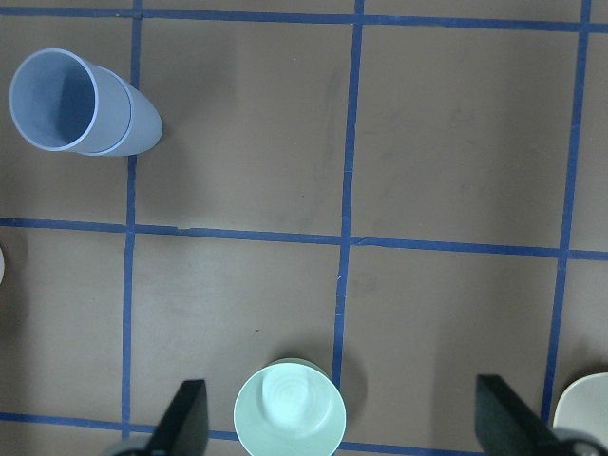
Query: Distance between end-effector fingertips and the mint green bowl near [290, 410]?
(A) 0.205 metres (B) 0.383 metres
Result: (B) 0.383 metres
